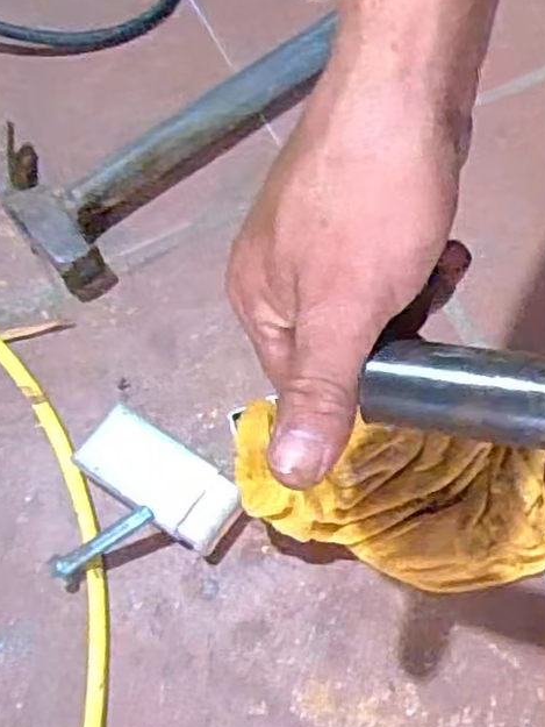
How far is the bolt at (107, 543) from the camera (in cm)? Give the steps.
Opposite edges: (57, 579), (143, 506)
Real size ~ 6.0 cm
Apparent size = sqrt((143 - 57)**2 + (579 - 506)**2) = 113 px
Focal length ~ 780 px
Distance = focal length * real size / apparent size = 780 * 6.0 / 113 = 41.4 cm
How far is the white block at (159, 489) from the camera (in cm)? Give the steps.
Opposite edges: (92, 433), (230, 528)
Real size ~ 9.4 cm
Apparent size = sqrt((230 - 92)**2 + (528 - 433)**2) = 168 px
Distance = focal length * real size / apparent size = 780 * 9.4 / 168 = 43.6 cm
